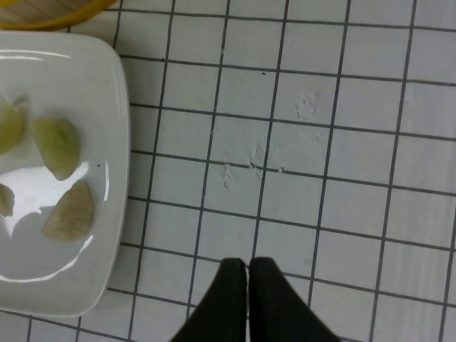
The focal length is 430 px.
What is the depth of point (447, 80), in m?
0.323
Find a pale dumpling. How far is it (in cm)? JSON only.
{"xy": [67, 227], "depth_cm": 35.0}
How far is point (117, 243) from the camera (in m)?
0.355
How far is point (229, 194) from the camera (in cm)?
35.8
